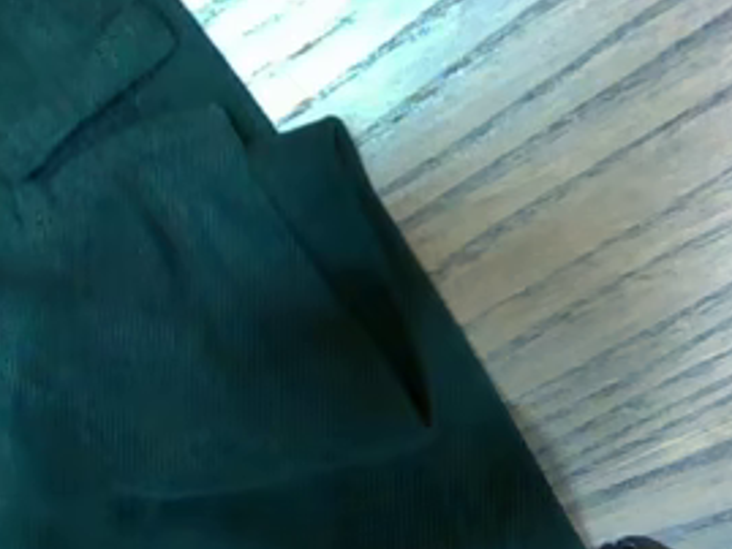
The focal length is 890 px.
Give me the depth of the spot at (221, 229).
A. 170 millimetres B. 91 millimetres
A
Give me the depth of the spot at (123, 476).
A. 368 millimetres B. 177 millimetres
B
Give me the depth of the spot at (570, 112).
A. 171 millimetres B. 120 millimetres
A
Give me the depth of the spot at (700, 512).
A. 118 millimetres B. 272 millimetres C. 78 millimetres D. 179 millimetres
D
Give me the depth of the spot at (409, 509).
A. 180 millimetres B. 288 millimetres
A
